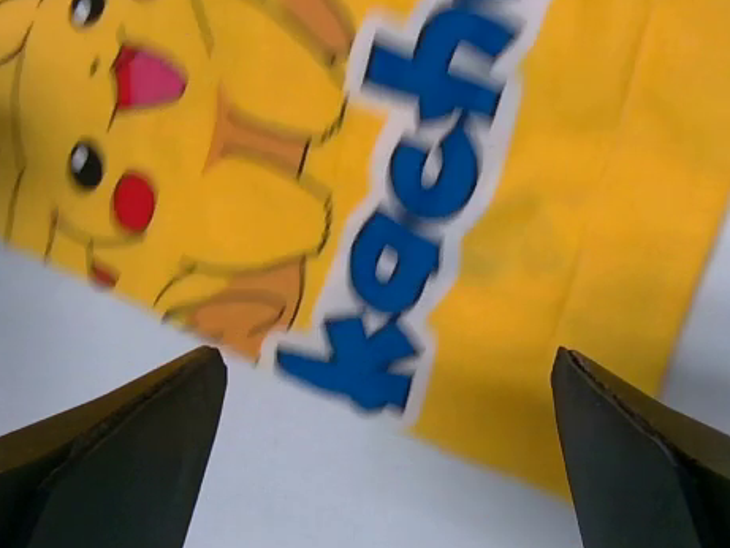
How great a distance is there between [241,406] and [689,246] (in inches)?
9.29

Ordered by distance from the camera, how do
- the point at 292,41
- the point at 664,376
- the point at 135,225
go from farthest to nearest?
the point at 135,225 > the point at 292,41 > the point at 664,376

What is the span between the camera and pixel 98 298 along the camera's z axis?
0.382 m

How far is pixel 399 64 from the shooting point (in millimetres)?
271

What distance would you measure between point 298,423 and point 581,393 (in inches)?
8.70

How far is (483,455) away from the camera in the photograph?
0.896 ft

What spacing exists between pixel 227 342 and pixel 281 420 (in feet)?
0.164

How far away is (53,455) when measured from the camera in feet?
0.277

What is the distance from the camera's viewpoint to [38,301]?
408 mm

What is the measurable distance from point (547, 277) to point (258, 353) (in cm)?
15.5

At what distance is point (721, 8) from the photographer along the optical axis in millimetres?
211

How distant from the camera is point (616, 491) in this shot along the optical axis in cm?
10.1

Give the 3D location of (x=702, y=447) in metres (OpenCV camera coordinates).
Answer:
(0.047, 0.024, 0.082)

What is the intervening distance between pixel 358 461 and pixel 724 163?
0.211 meters

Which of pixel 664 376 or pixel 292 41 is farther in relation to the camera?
pixel 292 41

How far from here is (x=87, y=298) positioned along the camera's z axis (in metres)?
0.386

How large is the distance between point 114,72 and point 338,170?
0.149m

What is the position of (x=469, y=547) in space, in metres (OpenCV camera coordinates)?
(0.049, 0.129, 0.285)

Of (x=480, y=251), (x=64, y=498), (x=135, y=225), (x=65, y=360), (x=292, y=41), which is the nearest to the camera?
(x=64, y=498)

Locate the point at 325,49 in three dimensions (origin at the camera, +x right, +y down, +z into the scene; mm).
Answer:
(-18, -102, 287)

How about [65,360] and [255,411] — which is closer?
[255,411]

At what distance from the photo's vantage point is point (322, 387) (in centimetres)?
30.9

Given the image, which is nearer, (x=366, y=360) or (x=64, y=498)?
(x=64, y=498)
